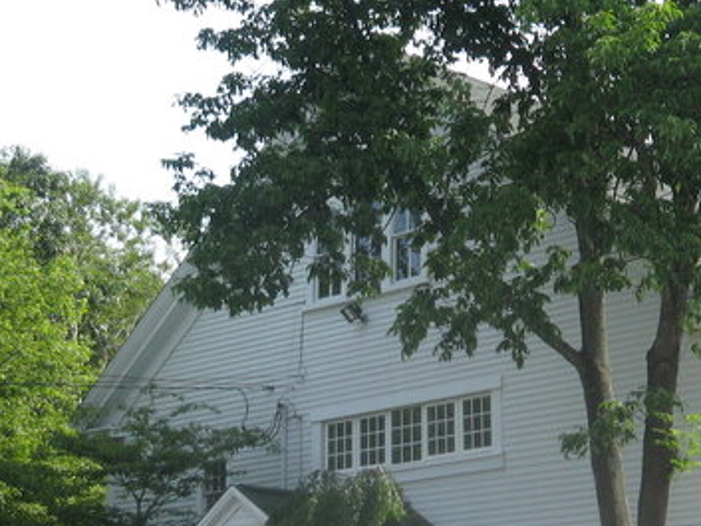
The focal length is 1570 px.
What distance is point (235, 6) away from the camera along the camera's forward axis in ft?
63.0

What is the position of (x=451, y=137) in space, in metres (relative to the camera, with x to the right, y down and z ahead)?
(1.12, -1.38, 17.43)

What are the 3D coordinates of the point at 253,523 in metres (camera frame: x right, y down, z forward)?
(-1.41, 3.77, 22.86)

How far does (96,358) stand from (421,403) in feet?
91.7

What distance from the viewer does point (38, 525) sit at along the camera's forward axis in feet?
80.0

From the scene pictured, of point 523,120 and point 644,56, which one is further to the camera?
point 523,120

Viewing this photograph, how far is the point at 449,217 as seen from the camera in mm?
18356

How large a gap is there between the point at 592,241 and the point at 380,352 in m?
8.65

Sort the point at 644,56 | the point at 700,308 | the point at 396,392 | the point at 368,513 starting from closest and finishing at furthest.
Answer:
the point at 644,56, the point at 700,308, the point at 368,513, the point at 396,392

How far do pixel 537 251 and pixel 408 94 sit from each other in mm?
5148

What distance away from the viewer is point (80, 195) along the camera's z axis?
1979 inches

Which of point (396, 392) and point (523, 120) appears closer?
point (523, 120)

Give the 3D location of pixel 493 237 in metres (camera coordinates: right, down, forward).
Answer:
(1.49, -0.27, 16.43)

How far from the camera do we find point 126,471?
25210 mm

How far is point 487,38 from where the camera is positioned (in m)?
19.1

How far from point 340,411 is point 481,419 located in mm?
2908

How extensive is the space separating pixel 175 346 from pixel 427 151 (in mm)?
12801

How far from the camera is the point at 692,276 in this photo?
16.2 meters

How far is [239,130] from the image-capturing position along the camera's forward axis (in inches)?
744

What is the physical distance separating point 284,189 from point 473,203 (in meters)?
2.57

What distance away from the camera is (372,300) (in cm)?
2526

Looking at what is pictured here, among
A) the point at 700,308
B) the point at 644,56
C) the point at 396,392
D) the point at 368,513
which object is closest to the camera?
the point at 644,56

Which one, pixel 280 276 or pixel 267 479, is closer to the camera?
pixel 280 276
